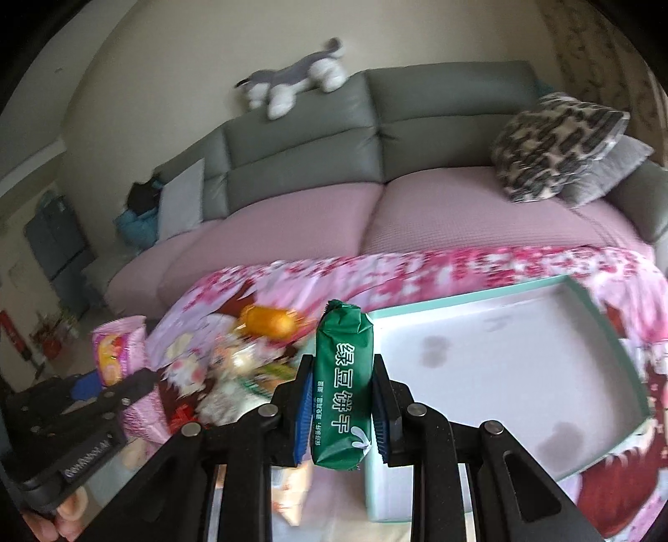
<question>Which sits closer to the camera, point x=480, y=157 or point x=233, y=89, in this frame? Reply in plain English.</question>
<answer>Point x=480, y=157 sits closer.</answer>
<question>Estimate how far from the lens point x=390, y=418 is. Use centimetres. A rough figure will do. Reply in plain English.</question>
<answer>About 7 centimetres.</answer>
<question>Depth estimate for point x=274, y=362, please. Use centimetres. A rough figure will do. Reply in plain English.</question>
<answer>The depth is 33 centimetres.</answer>
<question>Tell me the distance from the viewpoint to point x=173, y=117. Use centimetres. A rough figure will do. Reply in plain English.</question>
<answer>117 centimetres.</answer>
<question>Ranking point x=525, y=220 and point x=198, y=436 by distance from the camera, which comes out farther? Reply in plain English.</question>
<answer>I think point x=525, y=220.</answer>
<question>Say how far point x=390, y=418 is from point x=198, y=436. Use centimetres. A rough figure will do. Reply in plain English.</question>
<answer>Approximately 6 centimetres.</answer>
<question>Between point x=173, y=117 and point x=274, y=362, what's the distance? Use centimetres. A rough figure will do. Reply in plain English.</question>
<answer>The distance is about 188 centimetres.</answer>
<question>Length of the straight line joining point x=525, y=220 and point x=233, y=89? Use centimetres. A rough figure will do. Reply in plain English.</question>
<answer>They're about 157 centimetres apart.</answer>
